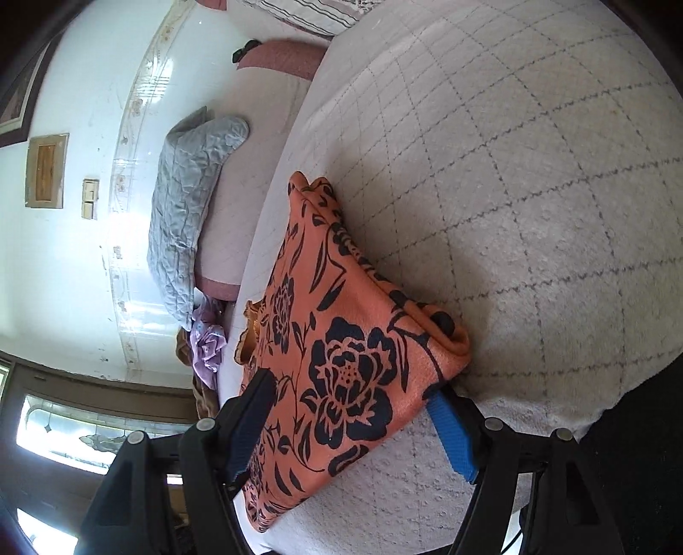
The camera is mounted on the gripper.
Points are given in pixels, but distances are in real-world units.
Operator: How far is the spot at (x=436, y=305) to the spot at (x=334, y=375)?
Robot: Just about 6.6 cm.
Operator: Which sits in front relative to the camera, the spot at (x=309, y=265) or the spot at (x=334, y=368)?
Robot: The spot at (x=334, y=368), it seems.
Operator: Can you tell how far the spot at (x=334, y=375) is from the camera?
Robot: It's roughly 14.1 cm from the lens.
